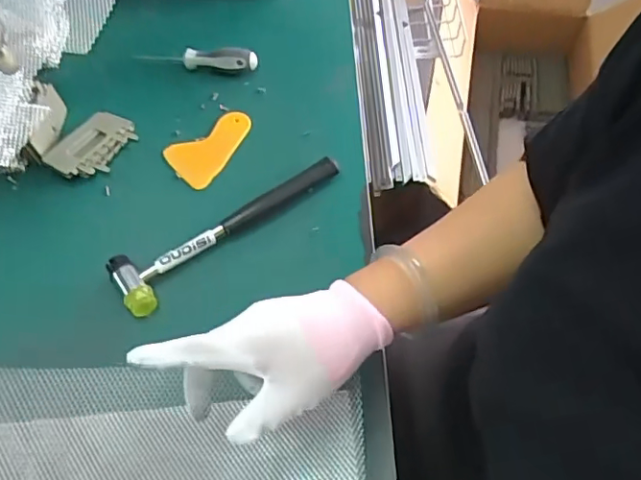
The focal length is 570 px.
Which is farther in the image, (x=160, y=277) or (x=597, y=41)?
(x=597, y=41)

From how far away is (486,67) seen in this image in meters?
1.281

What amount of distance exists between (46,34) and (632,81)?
0.608m

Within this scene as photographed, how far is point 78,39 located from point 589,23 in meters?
1.078

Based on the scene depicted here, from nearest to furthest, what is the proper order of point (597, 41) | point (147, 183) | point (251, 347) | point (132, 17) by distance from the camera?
point (251, 347) → point (147, 183) → point (132, 17) → point (597, 41)

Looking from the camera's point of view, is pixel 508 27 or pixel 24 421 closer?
pixel 24 421

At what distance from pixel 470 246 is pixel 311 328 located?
0.140m

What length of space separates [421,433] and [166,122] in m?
0.436

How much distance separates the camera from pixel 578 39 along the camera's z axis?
4.321ft

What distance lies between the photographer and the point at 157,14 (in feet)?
2.506

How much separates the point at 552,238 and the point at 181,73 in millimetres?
498

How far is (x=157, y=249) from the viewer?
0.598 metres

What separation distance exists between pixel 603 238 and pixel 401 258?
0.531 feet

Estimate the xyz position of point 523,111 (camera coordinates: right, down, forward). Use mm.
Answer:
(469, -296, 1306)

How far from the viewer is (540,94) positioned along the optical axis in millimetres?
1318

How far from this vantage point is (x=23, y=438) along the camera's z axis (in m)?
0.388

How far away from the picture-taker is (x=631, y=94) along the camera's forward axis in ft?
0.942

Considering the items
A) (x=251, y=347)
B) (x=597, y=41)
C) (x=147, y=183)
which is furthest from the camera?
(x=597, y=41)

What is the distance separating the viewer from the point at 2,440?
0.384 metres

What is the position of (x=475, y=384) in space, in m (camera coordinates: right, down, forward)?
(0.100, 0.093, 0.365)

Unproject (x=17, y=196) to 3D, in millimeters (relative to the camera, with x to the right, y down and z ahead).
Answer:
(-319, -46, 596)

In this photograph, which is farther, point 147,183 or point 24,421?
point 147,183

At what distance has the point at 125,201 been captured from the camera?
592mm
